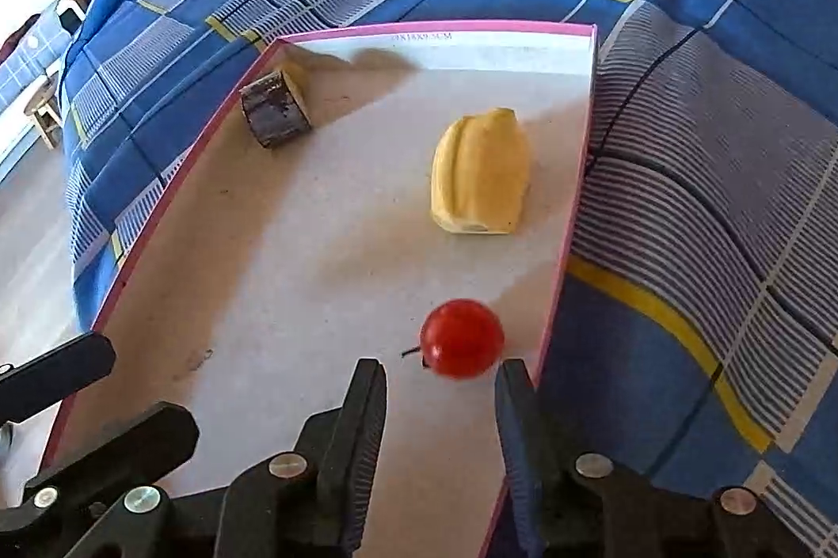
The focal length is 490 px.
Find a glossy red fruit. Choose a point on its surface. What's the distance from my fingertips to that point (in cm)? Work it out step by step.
Where the fingertips would meet: at (443, 377), depth ≈ 12.9 cm
Glossy red fruit: at (460, 339), depth ≈ 15.1 cm
Ahead = object depth - fingertip depth = 15.1 - 12.9 = 2.2 cm
Right of the fingertips ≈ 0.5 cm
Down from the fingertips ≈ -0.7 cm
Distance = sqrt(ahead^2 + right^2 + down^2) = sqrt(2.2^2 + 0.5^2 + (-0.7)^2) = 2.4 cm
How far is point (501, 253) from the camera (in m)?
0.18
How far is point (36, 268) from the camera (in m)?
1.20
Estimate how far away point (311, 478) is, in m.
0.07
